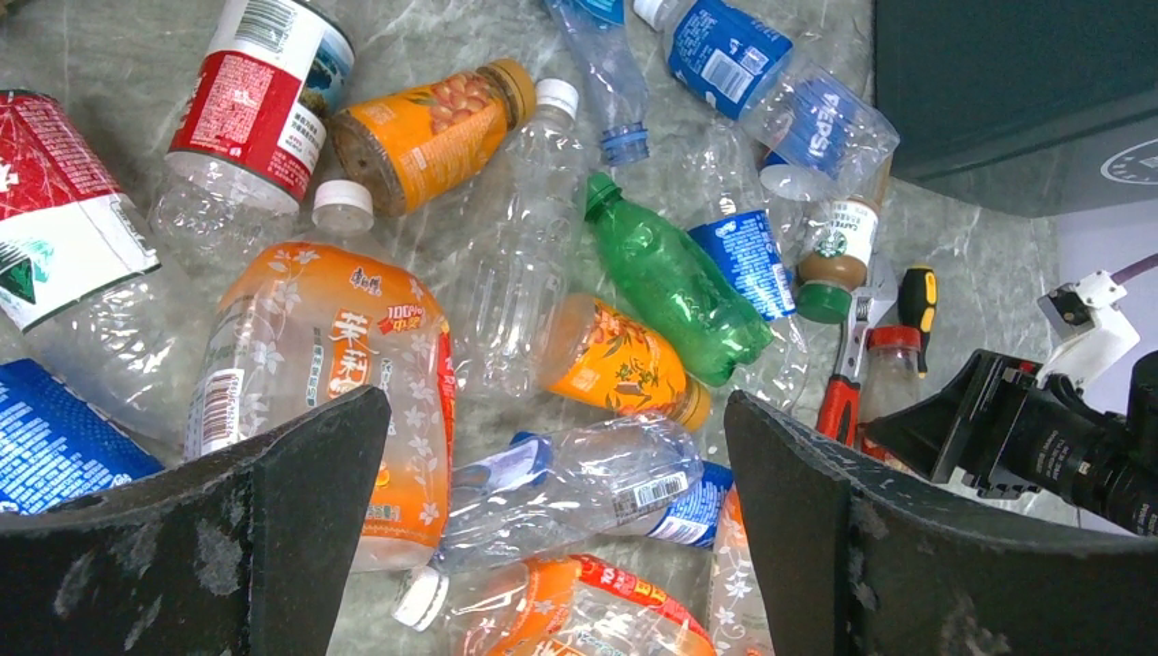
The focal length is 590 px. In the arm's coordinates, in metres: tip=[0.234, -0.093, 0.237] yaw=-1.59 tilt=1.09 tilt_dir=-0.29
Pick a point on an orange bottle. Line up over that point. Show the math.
Orange bottle: at (328, 383)
Going straight down, the gripper lands at: (419, 405)
Error right in the picture ~ -0.043 m
Error up in the picture ~ 0.009 m
Picture right, in the arm's axes = (cos(yaw), sin(yaw)) = (cos(-1.59), sin(-1.59)) = (-0.019, -1.000)
Picture up, in the arm's axes = (-sin(yaw), cos(yaw)) = (1.000, -0.019)
Move = error right * picture right + error up * picture up = -0.043 * (-0.019, -1.000) + 0.009 * (1.000, -0.019) = (0.010, 0.043) m
Goal = tip + move = (0.234, -0.093) + (0.010, 0.043) = (0.244, -0.050) m
Length of the move = sqrt(0.010**2 + 0.043**2) = 0.044 m
Lined up before the move (within 0.02 m)? 0.044 >= 0.02, so no
